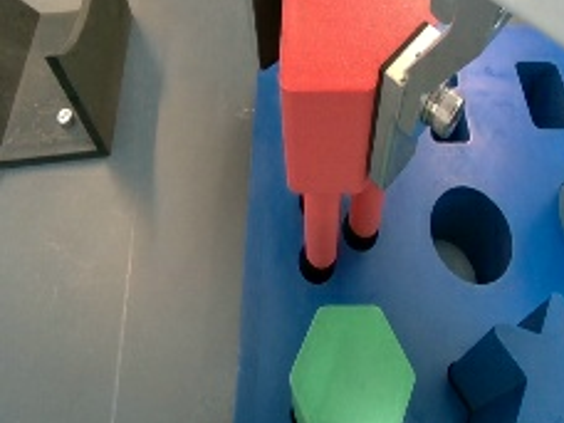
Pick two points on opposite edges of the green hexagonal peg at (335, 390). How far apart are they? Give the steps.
True size ≈ 3.8 cm
Edge pixels: (293, 393), (412, 385)
Size in the image = sqrt((412 - 293)^2 + (393 - 385)^2) = 119 px
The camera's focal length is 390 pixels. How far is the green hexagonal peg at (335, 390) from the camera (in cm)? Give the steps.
Distance from the camera = focal length * true size / size in the image = 390 * 3.8 / 119 = 12.5 cm
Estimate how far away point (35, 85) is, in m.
0.299
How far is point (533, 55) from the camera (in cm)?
25.9
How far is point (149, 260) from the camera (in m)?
0.248
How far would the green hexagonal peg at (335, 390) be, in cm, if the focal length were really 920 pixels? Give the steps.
Distance from the camera = focal length * true size / size in the image = 920 * 3.8 / 119 = 29.4 cm
